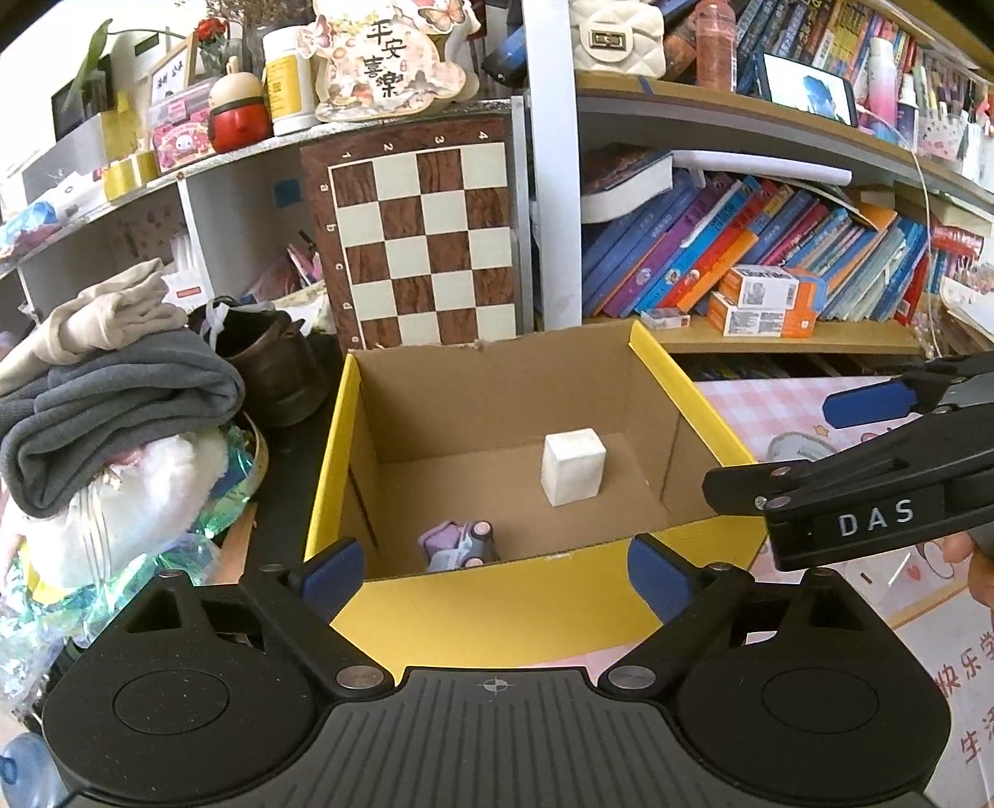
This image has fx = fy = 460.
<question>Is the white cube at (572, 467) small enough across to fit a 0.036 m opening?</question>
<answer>no</answer>
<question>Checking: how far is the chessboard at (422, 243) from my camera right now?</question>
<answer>about 31.7 cm</answer>
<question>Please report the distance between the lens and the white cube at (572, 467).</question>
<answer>about 34.4 cm</answer>
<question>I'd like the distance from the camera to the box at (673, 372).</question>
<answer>about 30.8 cm</answer>
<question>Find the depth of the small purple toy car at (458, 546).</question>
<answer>about 29.3 cm</answer>
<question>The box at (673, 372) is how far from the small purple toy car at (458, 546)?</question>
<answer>about 18.9 cm</answer>
